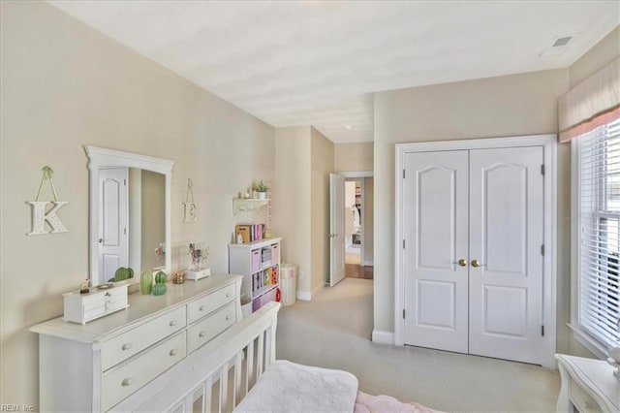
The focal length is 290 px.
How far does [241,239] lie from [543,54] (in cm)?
340

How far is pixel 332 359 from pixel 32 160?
2.73 metres

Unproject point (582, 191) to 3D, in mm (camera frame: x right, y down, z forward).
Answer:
(2240, -123, 2371)

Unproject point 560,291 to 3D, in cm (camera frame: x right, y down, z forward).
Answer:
(223, 75, 257)

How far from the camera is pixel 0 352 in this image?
1.51 meters

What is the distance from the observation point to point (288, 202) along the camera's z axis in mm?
4586

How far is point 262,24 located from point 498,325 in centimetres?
325

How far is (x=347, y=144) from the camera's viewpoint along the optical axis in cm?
570

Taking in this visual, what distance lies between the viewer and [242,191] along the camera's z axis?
12.3 feet

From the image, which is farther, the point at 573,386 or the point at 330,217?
the point at 330,217

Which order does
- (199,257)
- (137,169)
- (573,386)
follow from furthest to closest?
(199,257) → (137,169) → (573,386)

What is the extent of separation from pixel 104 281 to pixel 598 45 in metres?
4.01

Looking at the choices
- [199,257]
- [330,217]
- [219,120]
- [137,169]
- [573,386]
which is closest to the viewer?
[573,386]

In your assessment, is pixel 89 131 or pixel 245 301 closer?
pixel 89 131

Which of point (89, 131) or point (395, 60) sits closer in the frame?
point (89, 131)

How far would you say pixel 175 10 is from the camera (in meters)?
1.79

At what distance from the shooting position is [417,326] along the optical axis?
297 cm

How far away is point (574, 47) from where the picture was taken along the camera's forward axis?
7.32ft

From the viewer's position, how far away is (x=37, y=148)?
167 cm

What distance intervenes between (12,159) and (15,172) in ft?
0.22

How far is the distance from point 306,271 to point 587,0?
3999 millimetres

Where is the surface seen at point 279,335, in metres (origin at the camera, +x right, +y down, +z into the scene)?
(-0.34, 1.46, 3.25)

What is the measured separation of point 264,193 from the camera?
3.91 metres
